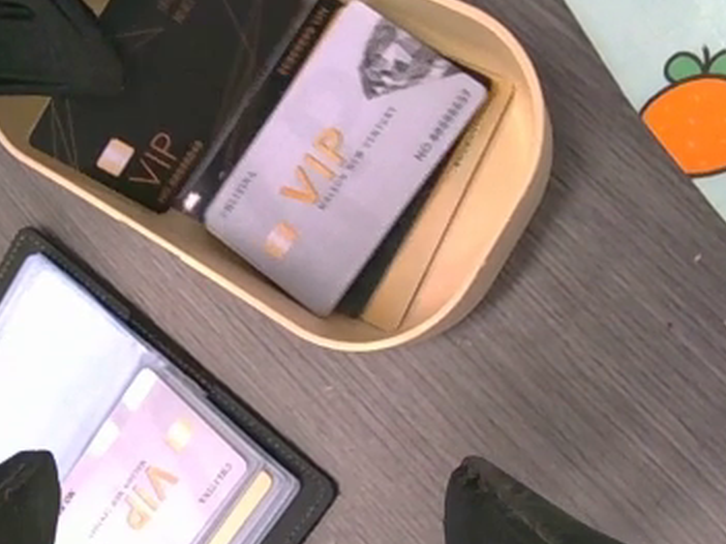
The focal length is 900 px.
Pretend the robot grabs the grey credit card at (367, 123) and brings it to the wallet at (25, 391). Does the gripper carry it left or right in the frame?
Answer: Left
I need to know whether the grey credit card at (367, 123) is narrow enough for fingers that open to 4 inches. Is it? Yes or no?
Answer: Yes
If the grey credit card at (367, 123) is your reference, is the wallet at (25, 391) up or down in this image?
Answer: Down
